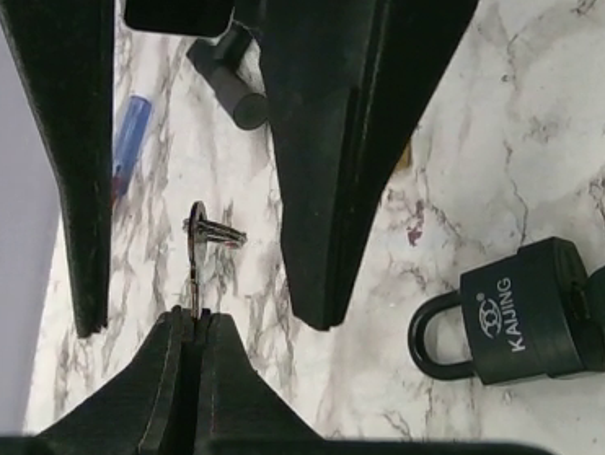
Please report the distance between the lens and point <82, 315>.
A) 0.112 m B) 0.040 m C) 0.067 m
Answer: A
Is point <542, 397> set back farther from the camera than point <12, 428>?
A) Yes B) No
Answer: B
I need to know which is nearer the camera, point <92, 132> or point <128, 439>.
A) point <92, 132> B) point <128, 439>
Answer: B
Point <470, 338> or point <4, 185>: which one is farther away from the camera?
A) point <470, 338> B) point <4, 185>
Answer: B
